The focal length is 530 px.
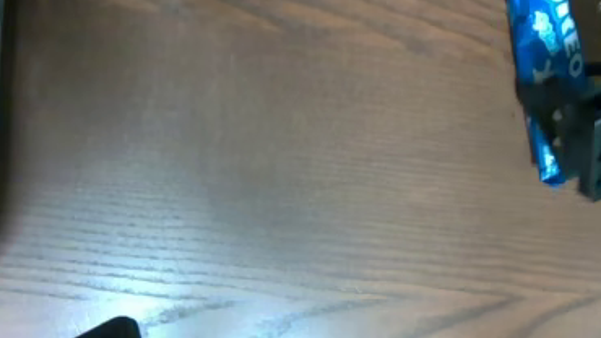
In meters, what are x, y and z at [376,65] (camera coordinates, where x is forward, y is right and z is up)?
(0.364, 0.053, 0.072)

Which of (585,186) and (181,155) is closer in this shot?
(585,186)

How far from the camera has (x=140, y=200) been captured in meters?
0.35

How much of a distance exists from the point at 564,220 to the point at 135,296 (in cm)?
32.2

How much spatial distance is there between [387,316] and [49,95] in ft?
0.86

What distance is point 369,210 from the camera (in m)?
0.37

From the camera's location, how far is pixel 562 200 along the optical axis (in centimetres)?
39.9

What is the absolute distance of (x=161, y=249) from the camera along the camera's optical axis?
1.165ft

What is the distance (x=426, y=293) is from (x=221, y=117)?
19.5cm

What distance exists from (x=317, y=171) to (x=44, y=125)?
165 mm

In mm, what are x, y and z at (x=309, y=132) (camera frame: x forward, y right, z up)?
(362, 8, 25)

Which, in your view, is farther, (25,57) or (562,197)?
(562,197)

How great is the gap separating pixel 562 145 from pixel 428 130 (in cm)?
9.6

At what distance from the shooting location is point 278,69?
1.161 ft

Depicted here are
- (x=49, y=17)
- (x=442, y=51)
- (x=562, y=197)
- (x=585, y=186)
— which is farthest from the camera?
(x=562, y=197)

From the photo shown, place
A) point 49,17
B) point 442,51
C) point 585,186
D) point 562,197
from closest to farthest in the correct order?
point 585,186 < point 49,17 < point 442,51 < point 562,197

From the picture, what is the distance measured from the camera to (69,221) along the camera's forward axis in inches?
13.56

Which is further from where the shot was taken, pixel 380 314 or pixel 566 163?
pixel 380 314

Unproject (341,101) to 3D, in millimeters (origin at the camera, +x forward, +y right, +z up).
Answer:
(363, 30, 46)

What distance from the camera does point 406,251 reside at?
38.3 centimetres

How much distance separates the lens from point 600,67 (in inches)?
14.29

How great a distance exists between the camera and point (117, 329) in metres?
0.10

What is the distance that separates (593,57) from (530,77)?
0.07m
